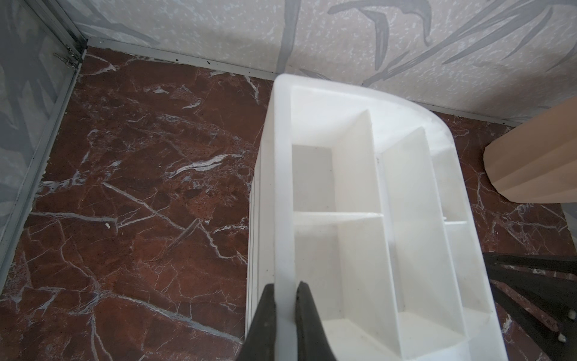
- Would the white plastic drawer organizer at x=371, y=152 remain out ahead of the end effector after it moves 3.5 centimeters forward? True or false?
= true
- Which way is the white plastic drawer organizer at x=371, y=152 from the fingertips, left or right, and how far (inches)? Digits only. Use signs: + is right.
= 2.2
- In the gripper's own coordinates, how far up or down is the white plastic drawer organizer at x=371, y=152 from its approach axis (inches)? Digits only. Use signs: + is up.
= 1.7
